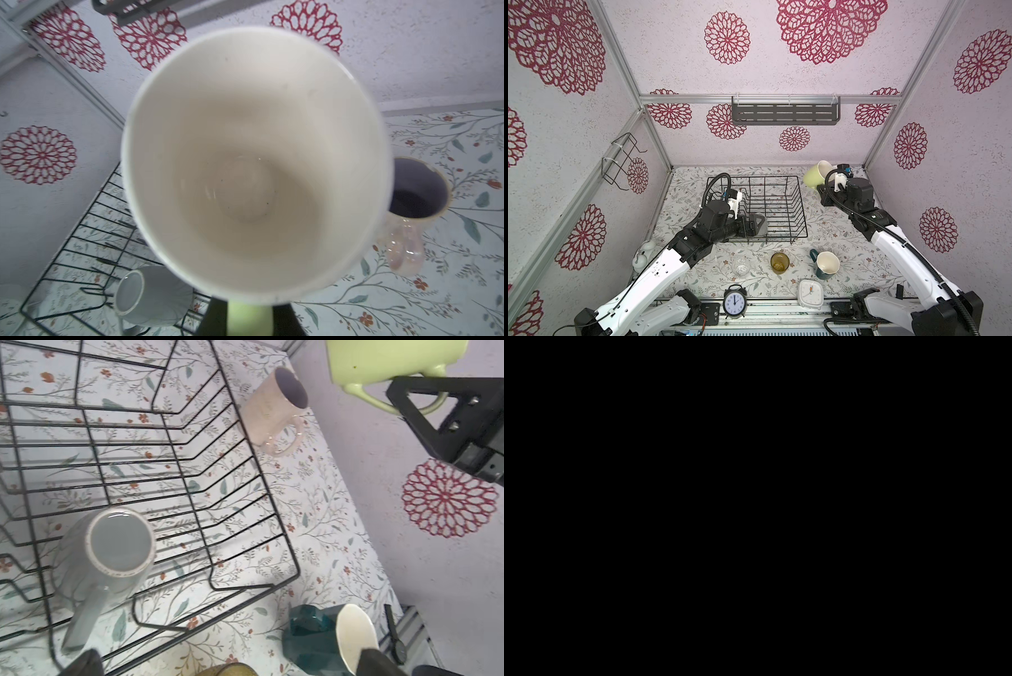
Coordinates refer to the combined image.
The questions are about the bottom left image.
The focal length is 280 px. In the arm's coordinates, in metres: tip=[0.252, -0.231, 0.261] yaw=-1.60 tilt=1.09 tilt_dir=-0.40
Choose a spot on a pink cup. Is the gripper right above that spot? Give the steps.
Pink cup: pixel (269, 411)
Spot straight below the gripper: (124, 666)
Offset right in the picture ≈ 0.181 m
Offset up in the picture ≈ 0.363 m
Picture right, in the arm's axes = (cos(yaw), sin(yaw)) = (cos(-1.60), sin(-1.60)) = (-0.029, -1.000)
Picture up, in the arm's axes = (-sin(yaw), cos(yaw)) = (1.000, -0.029)
Move = offset right × picture right + offset up × picture up = 0.181 × (-0.029, -1.000) + 0.363 × (1.000, -0.029) = (0.358, -0.192) m
New position = tip + move = (0.252, -0.231) + (0.358, -0.192) = (0.610, -0.423) m
Distance to move = √(0.358² + (-0.192)²) = 0.406 m
Lined up (within 0.02 m)? 0.406 ≥ 0.02, so no
